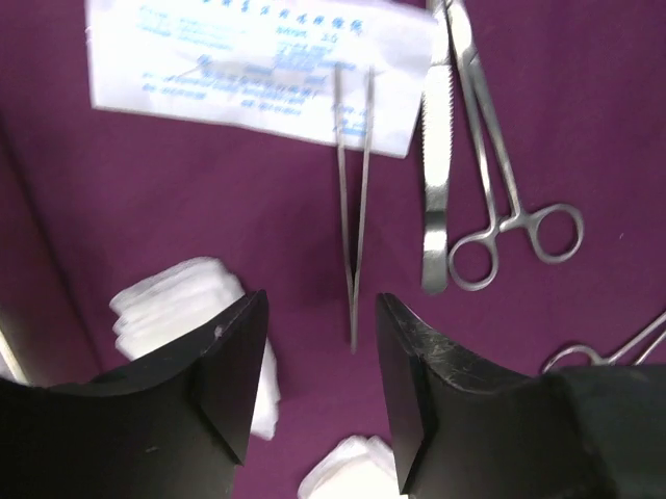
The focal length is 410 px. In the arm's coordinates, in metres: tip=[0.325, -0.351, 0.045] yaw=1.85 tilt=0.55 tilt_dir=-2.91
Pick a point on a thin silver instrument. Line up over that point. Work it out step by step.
Thin silver instrument: pixel (472, 78)
Going straight down, the gripper lands at: (320, 272)
Offset right in the image ~ 0.056 m
Offset up in the image ~ 0.076 m
Image right, in the arm's axes = (cos(yaw), sin(yaw)) = (cos(1.85), sin(1.85)) = (-0.276, 0.961)
Image up, in the arm's axes = (-sin(yaw), cos(yaw)) = (-0.961, -0.276)
Move = offset right * image right + offset up * image up = 0.056 * (-0.276, 0.961) + 0.076 * (-0.961, -0.276) = (-0.088, 0.033) m
New position = tip + move = (0.325, -0.351) + (-0.088, 0.033) = (0.237, -0.318) m
Distance to move = sqrt((-0.088)**2 + 0.033**2) = 0.094 m
Already lined up (within 0.02 m)? 0.094 >= 0.02, so no
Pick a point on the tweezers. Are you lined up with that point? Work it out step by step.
Tweezers: pixel (352, 276)
Going straight down, the gripper lands at: (320, 272)
Offset right in the image ~ 0.014 m
Offset up in the image ~ -0.002 m
Image right, in the arm's axes = (cos(yaw), sin(yaw)) = (cos(1.85), sin(1.85)) = (-0.276, 0.961)
Image up, in the arm's axes = (-sin(yaw), cos(yaw)) = (-0.961, -0.276)
Move = offset right * image right + offset up * image up = 0.014 * (-0.276, 0.961) + (-0.002) * (-0.961, -0.276) = (-0.002, 0.014) m
New position = tip + move = (0.325, -0.351) + (-0.002, 0.014) = (0.323, -0.337) m
Distance to move = sqrt((-0.002)**2 + 0.014**2) = 0.014 m
Lined up (within 0.02 m)? 0.014 < 0.02, so yes
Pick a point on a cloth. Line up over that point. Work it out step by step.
Cloth: pixel (177, 300)
Going straight down, the gripper lands at: (320, 272)
Offset right in the image ~ -0.059 m
Offset up in the image ~ -0.008 m
Image right, in the arm's axes = (cos(yaw), sin(yaw)) = (cos(1.85), sin(1.85)) = (-0.276, 0.961)
Image up, in the arm's axes = (-sin(yaw), cos(yaw)) = (-0.961, -0.276)
Move = offset right * image right + offset up * image up = -0.059 * (-0.276, 0.961) + (-0.008) * (-0.961, -0.276) = (0.024, -0.054) m
New position = tip + move = (0.325, -0.351) + (0.024, -0.054) = (0.349, -0.405) m
Distance to move = sqrt(0.024**2 + (-0.054)**2) = 0.059 m
Already lined up (within 0.02 m)? 0.059 >= 0.02, so no
